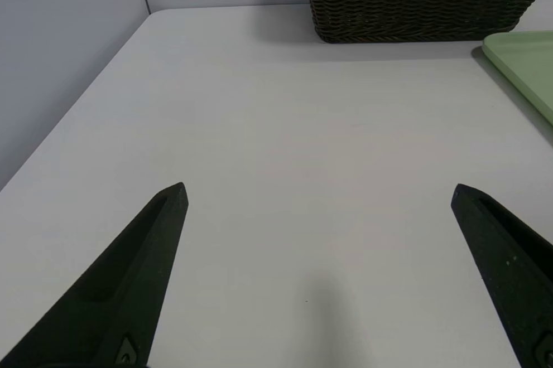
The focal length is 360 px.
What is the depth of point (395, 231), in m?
0.226
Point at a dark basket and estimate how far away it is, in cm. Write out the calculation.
Position in the image: (414, 23)
Endpoints: (313, 22), (518, 22)
Size in the image = 518 - 313 = 205 px
True size ≈ 23.6 cm
Depth = focal length · true size / size in the image = 360 · 23.6 / 205 = 41.4 cm
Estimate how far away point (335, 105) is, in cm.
33.6
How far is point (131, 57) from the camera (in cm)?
43.5
